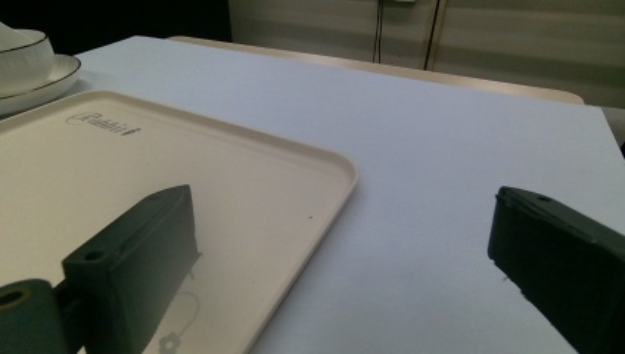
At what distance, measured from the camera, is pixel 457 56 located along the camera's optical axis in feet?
4.463

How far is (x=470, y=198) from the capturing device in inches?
9.84

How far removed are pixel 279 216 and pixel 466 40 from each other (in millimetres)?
1395

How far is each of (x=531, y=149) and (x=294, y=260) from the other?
0.830 ft

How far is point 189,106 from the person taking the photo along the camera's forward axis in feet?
1.274

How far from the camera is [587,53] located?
45.62 inches

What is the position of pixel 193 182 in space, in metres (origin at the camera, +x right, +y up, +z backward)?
(-0.100, -0.005, -0.270)

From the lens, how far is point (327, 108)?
14.83 inches

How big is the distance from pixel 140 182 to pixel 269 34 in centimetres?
157.8

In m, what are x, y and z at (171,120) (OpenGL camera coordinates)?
(-0.156, 0.063, -0.355)

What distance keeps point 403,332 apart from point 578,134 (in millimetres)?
295

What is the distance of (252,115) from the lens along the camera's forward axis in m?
0.367

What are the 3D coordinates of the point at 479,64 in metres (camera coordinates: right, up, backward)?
(0.705, 0.472, -1.338)

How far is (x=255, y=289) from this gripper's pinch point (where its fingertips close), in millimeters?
105

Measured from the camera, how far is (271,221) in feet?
0.758

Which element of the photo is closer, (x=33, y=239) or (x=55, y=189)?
(x=33, y=239)

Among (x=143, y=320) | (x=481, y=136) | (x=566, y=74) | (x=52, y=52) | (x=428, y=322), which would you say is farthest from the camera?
(x=566, y=74)

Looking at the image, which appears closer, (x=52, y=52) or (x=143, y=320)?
(x=143, y=320)

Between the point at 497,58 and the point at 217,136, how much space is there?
1.364m

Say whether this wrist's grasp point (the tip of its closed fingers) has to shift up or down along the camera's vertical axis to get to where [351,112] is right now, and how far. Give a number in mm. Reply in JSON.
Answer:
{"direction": "up", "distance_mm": 79}

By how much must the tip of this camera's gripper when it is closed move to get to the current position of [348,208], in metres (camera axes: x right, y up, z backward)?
(0.019, -0.018, -0.132)

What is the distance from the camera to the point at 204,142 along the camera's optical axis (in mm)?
318

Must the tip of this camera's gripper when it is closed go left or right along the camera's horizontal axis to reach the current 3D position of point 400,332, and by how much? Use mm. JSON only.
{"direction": "right", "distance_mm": 38}

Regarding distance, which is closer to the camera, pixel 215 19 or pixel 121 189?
pixel 121 189

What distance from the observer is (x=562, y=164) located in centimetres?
28.2

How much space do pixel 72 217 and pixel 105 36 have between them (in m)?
1.025

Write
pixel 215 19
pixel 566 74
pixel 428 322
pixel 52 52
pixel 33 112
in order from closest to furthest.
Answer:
pixel 428 322 → pixel 33 112 → pixel 52 52 → pixel 566 74 → pixel 215 19
